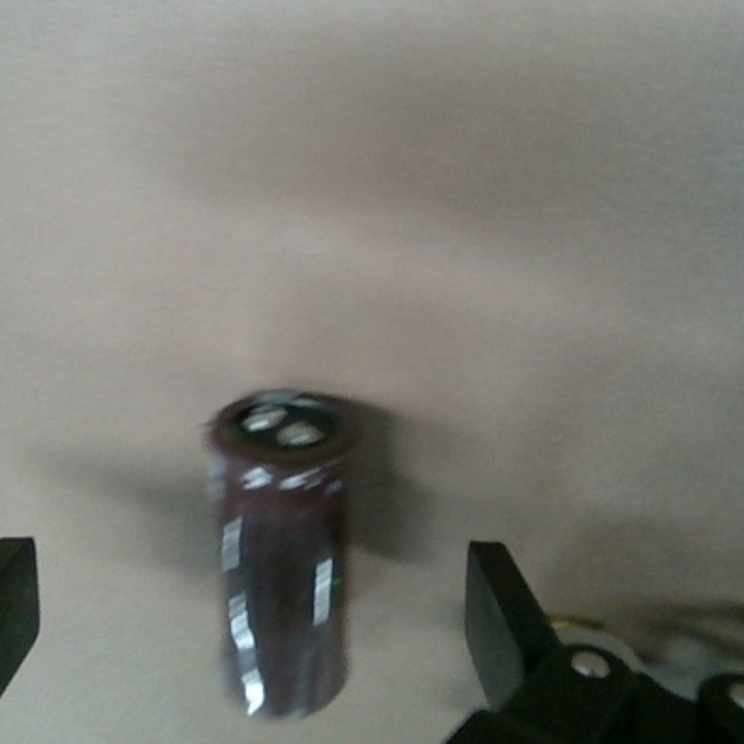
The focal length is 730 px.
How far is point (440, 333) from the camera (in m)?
0.146
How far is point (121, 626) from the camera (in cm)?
18.6
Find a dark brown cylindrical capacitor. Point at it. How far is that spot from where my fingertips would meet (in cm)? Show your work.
Where the fingertips would meet: at (251, 580), depth: about 16.4 cm
Dark brown cylindrical capacitor: at (280, 446), depth: about 13.7 cm
Forward = object depth - fingertip depth = 13.7 - 16.4 = -2.7 cm
Right of the fingertips: about 0.7 cm
Down from the fingertips: about -3.6 cm
Straight-line distance = sqrt(forward^2 + right^2 + down^2) = sqrt((-2.7)^2 + 0.7^2 + (-3.6)^2) = 4.6 cm
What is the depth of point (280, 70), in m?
0.135
